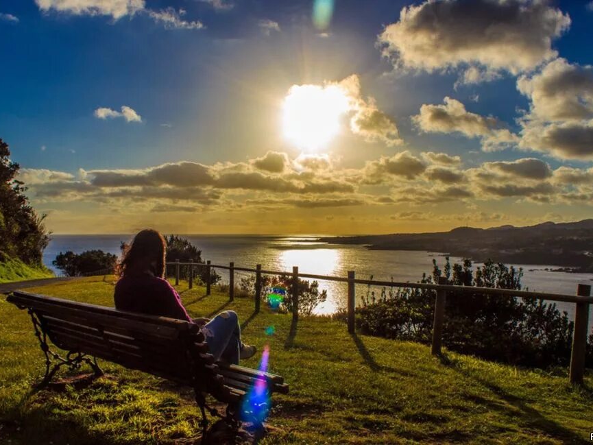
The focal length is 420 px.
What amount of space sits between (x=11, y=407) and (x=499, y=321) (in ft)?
37.2

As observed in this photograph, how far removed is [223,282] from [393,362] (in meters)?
42.8

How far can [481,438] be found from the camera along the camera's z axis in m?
3.97

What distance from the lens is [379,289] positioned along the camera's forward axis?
1813 inches

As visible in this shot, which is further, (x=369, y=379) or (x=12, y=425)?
(x=369, y=379)

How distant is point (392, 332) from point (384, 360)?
4.17 meters

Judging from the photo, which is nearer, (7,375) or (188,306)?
(7,375)

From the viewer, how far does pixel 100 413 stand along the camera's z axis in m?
4.09

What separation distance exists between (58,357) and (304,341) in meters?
4.58

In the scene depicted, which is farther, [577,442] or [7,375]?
[7,375]

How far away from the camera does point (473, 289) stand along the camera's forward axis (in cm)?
704

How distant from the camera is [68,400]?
443 cm

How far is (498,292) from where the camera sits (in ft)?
22.8

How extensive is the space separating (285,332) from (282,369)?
10.2 ft

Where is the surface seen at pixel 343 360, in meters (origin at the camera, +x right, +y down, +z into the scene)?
(0.78, 2.28, 6.91)

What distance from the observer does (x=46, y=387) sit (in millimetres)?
4727

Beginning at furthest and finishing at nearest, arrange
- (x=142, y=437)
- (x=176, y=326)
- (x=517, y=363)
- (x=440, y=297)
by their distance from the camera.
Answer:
(x=517, y=363), (x=440, y=297), (x=142, y=437), (x=176, y=326)

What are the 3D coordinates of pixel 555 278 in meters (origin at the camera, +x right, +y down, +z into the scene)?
(21.09, 4.53, 34.16)

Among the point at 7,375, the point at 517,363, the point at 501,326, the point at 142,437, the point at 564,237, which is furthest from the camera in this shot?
the point at 564,237

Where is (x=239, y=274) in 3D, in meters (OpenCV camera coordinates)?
(-6.38, 5.85, 46.66)

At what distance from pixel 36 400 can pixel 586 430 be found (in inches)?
224

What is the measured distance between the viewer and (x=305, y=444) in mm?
3649

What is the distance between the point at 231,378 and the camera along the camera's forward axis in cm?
382
